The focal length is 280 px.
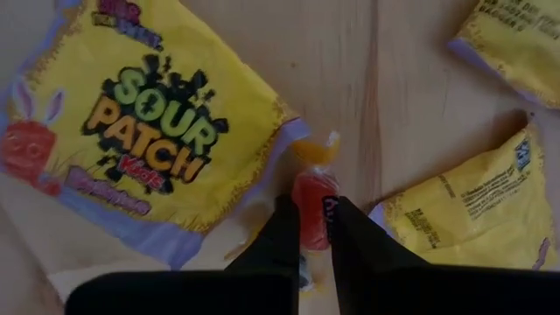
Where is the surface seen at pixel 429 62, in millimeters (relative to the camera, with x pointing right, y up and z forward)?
(49, 32, 95)

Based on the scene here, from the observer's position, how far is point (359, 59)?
9.2 centimetres

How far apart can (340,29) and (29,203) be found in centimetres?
12.3

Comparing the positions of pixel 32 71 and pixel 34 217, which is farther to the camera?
pixel 34 217

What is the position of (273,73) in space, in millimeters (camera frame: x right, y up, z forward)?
(-3, 27, 91)

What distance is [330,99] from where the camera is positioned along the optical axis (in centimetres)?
9.7

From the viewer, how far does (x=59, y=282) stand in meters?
0.117

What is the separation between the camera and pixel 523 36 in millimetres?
82

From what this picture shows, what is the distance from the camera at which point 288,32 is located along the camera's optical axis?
8.6 centimetres

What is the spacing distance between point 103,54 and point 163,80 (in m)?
0.016

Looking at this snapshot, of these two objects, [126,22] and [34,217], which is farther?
[34,217]

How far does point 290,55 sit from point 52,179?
0.271ft

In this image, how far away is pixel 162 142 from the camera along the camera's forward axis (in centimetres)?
8.4

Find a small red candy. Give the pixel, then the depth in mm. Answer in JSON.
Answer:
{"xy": [311, 194], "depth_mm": 101}

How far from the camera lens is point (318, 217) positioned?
10.2 cm

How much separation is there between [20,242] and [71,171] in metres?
0.050

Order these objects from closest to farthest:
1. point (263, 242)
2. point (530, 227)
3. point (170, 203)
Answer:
point (263, 242) → point (170, 203) → point (530, 227)

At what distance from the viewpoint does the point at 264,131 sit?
0.282 ft
